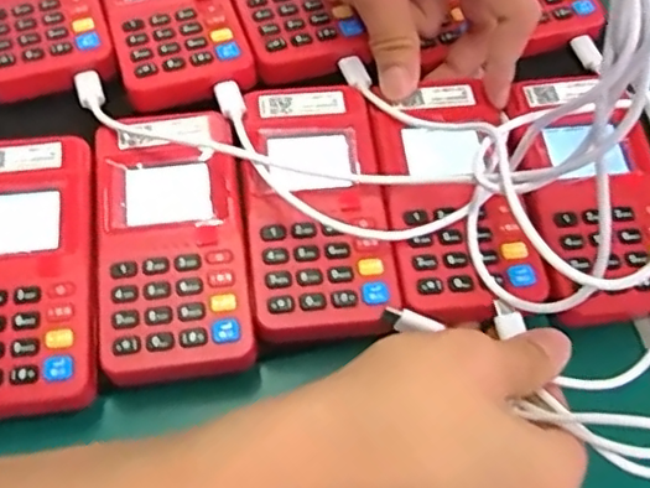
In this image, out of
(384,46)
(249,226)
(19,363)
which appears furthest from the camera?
(384,46)

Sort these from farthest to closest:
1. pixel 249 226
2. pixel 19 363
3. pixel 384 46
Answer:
pixel 384 46 → pixel 249 226 → pixel 19 363

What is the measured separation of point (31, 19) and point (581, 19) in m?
0.277

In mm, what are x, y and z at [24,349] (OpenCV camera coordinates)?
(-116, 41, 275)

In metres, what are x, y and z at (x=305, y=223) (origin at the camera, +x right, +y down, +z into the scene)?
(-0.008, -0.009, 0.307)

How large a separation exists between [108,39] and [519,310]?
0.757 feet

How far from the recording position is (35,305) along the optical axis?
28.4cm

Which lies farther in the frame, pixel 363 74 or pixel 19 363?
pixel 363 74

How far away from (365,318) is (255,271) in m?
0.050

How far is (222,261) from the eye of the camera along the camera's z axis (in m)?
0.298

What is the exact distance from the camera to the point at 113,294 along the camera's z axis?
289mm

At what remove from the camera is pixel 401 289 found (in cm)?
29.4

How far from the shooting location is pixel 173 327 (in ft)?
0.929

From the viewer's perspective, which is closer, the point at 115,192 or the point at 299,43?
the point at 115,192

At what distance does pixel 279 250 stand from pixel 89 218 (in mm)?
81

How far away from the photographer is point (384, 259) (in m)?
0.301

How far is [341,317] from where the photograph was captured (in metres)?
0.289

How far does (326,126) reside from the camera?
33.4cm

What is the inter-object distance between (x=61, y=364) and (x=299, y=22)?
20.0 centimetres

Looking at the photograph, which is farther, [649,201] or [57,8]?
[57,8]

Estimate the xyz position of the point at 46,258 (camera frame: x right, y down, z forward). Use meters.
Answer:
(-0.114, 0.006, 0.294)

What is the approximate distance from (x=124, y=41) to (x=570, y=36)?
227mm

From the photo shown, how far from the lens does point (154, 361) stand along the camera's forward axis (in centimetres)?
27.8
